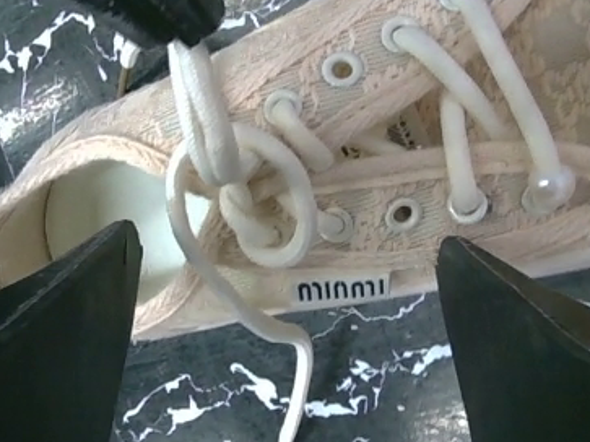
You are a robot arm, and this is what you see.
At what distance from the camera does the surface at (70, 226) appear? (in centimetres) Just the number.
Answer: 20.8
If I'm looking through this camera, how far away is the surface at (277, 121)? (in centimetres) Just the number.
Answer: 13.8
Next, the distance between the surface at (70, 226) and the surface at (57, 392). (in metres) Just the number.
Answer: 0.114
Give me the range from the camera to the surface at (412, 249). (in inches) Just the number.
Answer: 6.0
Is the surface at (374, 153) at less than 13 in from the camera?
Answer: yep
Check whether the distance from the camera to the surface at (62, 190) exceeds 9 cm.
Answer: yep
